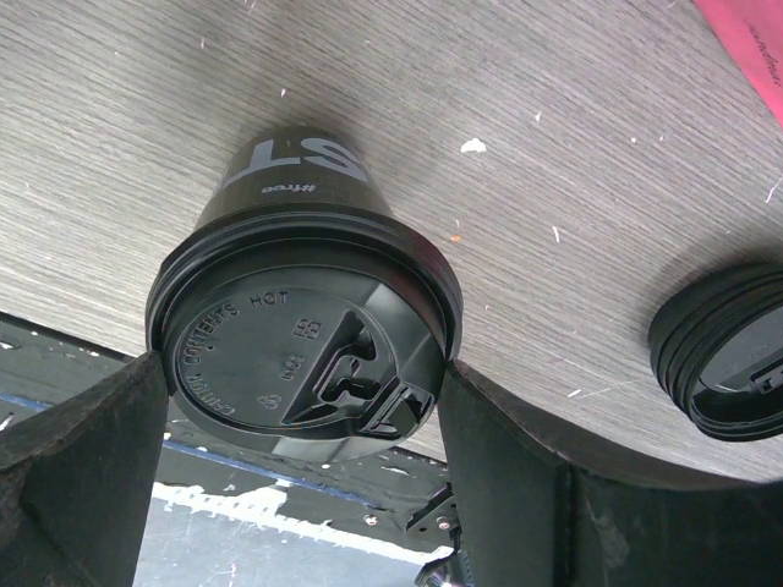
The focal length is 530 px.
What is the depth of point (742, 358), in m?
0.263
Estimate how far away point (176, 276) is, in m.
0.132
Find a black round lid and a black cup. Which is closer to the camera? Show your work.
Black round lid: pixel (743, 333), depth ≈ 25.4 cm
Black cup: pixel (304, 302), depth ≈ 12.6 cm
Compare the depths: 12.6 < 25.4
Closer to the camera: black cup
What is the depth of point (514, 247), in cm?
25.7
